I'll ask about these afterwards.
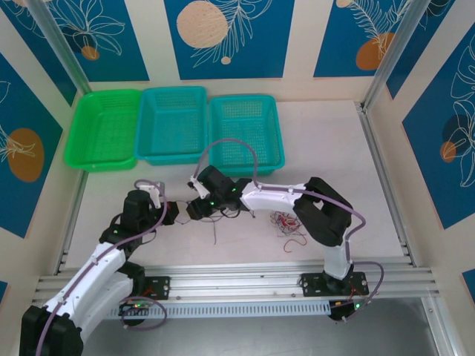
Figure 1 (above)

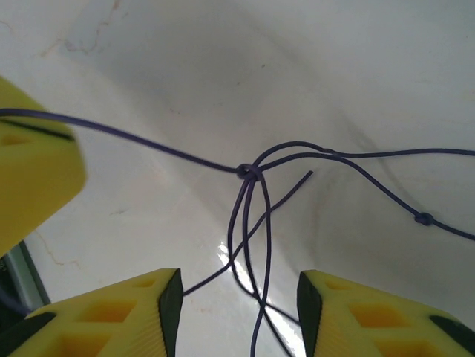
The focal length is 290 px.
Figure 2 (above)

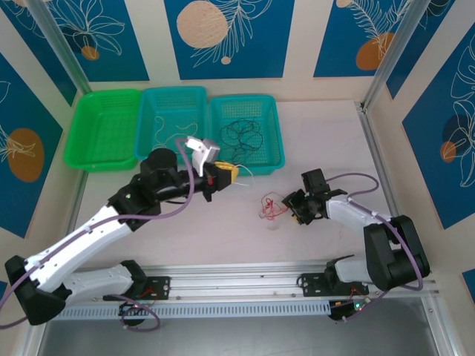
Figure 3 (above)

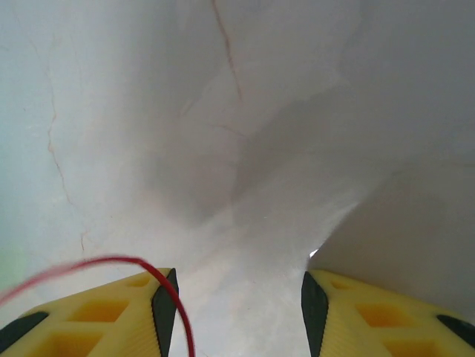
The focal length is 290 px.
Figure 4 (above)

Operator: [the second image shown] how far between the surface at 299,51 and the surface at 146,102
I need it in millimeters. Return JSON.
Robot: {"estimate_mm": 105}
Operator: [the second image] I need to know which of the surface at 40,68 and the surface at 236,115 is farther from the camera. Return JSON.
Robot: {"estimate": "surface at 40,68"}
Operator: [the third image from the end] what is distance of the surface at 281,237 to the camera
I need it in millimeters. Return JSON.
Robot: {"estimate_mm": 144}
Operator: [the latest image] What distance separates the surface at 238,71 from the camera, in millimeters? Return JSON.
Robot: {"estimate_mm": 72}
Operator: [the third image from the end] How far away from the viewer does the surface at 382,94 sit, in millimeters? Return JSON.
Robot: {"estimate_mm": 131}
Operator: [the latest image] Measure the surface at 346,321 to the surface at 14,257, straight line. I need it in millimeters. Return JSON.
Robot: {"estimate_mm": 267}
